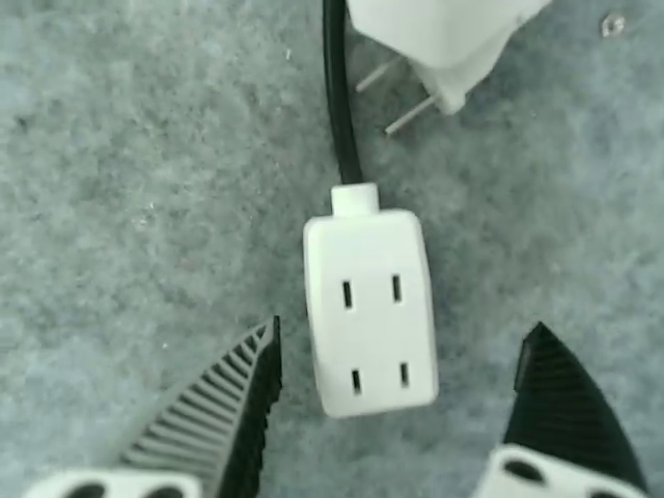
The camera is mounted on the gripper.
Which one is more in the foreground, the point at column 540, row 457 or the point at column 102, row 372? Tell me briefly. The point at column 540, row 457.
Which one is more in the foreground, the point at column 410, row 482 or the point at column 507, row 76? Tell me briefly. The point at column 507, row 76.
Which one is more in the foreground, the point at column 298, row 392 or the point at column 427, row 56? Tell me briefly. The point at column 427, row 56.
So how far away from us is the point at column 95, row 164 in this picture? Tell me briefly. I'd say 9.7 cm.
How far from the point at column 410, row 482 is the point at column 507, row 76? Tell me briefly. My estimate is 10.3 cm.
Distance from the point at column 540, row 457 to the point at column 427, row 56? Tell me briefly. Straight line: 6.3 cm.
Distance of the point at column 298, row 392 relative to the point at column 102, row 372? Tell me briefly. It comes to 4.5 cm.
